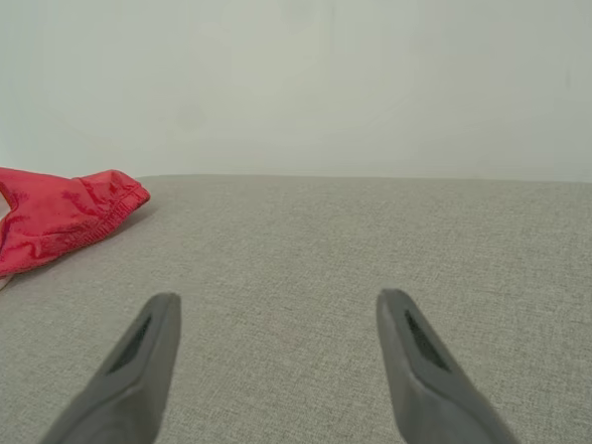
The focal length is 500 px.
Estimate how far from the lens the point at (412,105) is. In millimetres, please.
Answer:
Approximately 577 mm.
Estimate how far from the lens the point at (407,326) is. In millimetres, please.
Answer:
Approximately 97 mm.
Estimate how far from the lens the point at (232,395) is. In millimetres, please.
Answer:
Approximately 235 mm.
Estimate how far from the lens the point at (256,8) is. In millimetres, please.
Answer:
Approximately 624 mm.
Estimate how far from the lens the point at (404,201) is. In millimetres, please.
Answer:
Approximately 386 mm.
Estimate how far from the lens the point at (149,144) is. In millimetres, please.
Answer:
Approximately 824 mm.
